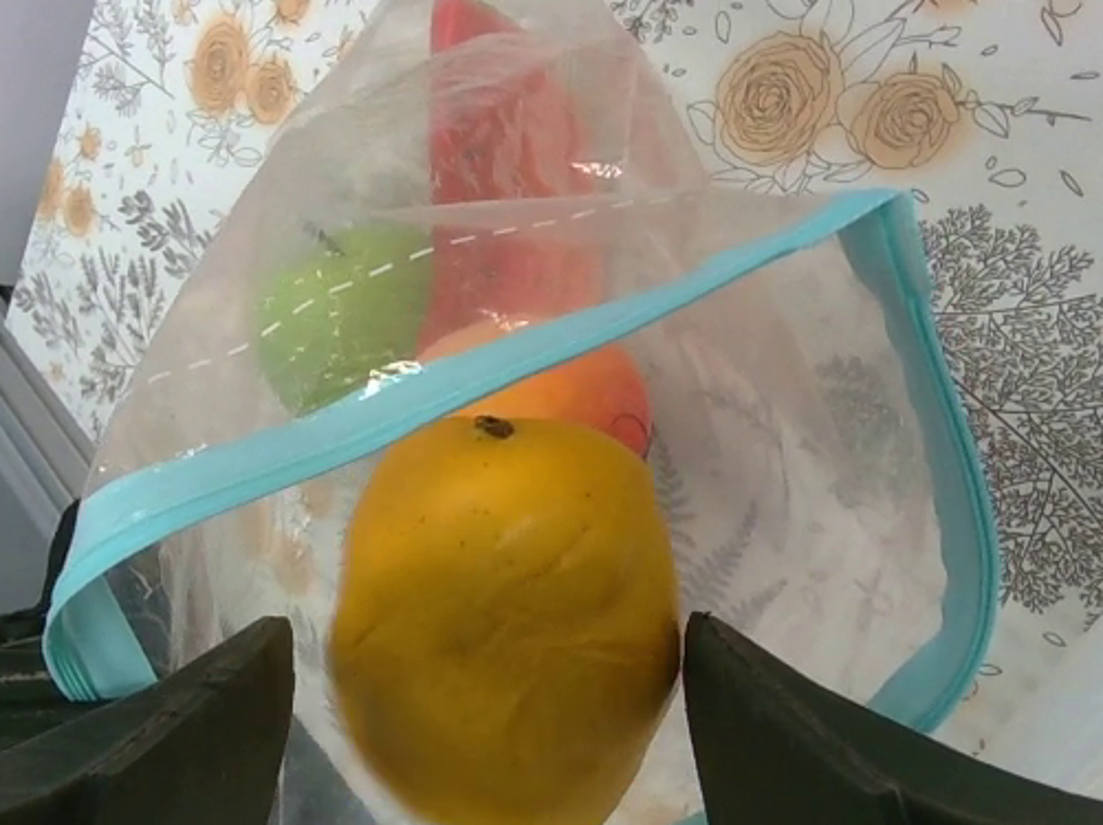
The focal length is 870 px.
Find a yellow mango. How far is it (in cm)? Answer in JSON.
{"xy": [507, 636], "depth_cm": 13.1}
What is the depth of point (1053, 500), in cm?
23.5
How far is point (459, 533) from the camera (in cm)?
12.9
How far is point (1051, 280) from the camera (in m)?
0.230
